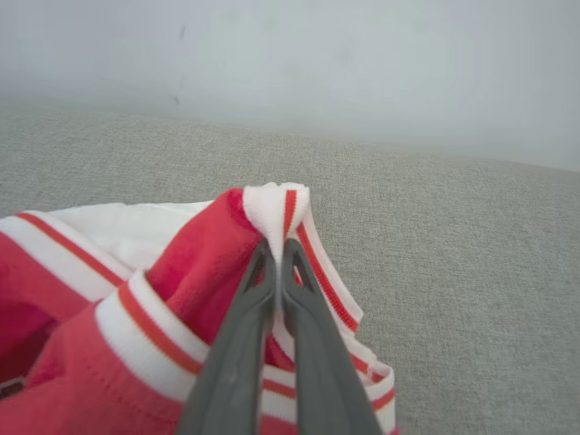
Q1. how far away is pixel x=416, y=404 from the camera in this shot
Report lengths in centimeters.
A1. Its depth is about 12.5 cm.

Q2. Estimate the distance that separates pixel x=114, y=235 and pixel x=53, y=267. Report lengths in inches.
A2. Approximately 1.3 in.

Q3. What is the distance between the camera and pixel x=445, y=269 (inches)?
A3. 6.7 in from the camera.

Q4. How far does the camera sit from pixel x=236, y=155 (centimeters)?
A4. About 21.7 cm from the camera.

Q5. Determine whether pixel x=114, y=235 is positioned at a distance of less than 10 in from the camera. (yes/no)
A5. Yes

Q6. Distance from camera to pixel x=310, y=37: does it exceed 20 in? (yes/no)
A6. No

